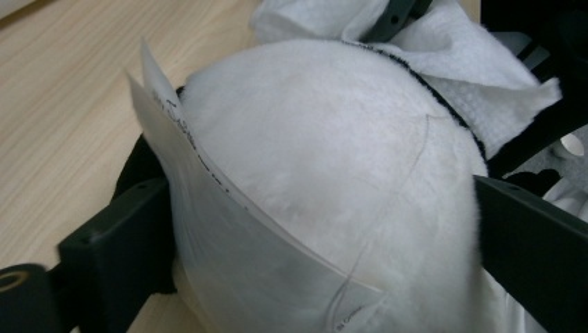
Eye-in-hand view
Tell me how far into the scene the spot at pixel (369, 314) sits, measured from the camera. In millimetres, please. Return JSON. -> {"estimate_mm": 72}
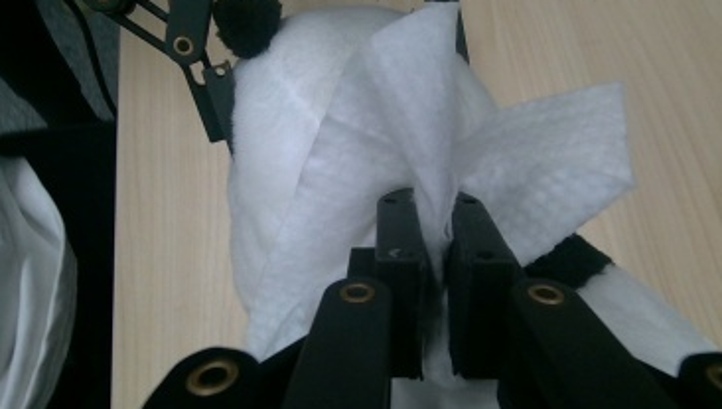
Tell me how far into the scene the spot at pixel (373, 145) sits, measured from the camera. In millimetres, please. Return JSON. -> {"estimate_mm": 121}
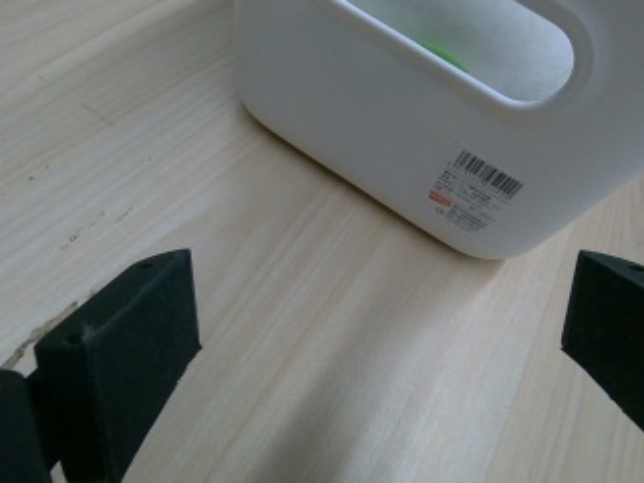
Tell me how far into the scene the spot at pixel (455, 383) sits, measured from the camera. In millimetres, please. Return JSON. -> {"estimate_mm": 174}
